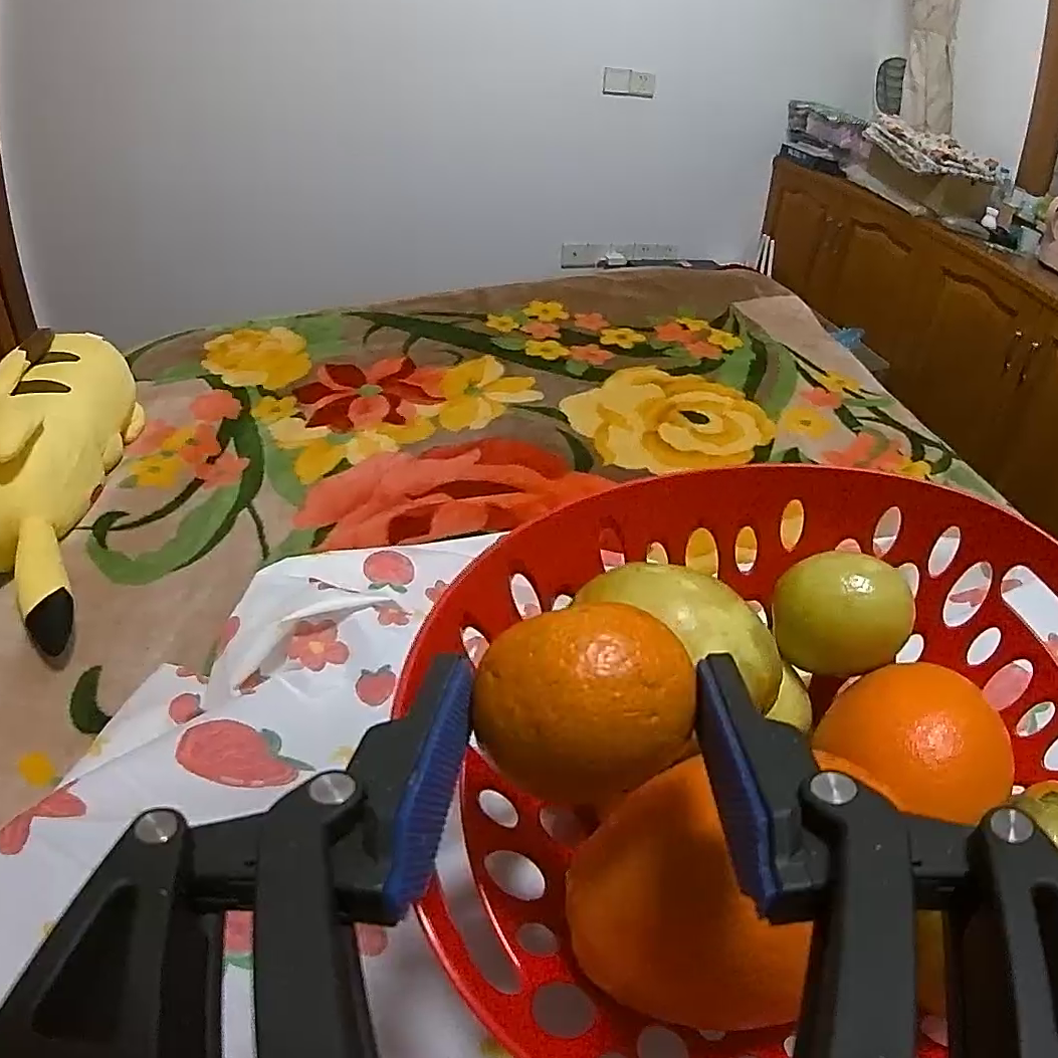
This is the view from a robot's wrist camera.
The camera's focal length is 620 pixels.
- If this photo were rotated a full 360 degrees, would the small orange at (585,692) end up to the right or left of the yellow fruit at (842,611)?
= left
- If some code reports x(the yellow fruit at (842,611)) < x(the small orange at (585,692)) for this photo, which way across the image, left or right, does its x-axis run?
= left
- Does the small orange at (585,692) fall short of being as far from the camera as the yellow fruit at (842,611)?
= yes
